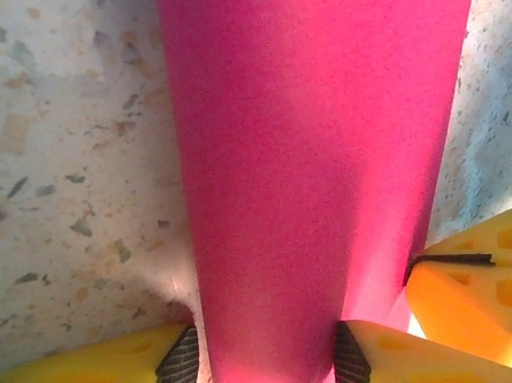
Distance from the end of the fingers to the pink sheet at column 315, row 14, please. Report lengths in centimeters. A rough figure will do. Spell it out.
Six centimetres
